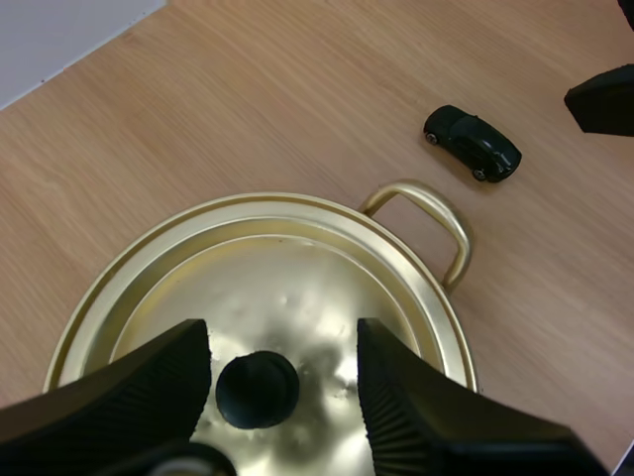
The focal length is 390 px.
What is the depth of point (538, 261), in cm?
24.7
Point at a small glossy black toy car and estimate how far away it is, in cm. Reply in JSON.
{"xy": [491, 158], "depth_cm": 24.8}
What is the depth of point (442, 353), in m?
0.16
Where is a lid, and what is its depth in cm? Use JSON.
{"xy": [280, 272], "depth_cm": 17.4}
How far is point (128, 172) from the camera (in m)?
0.27
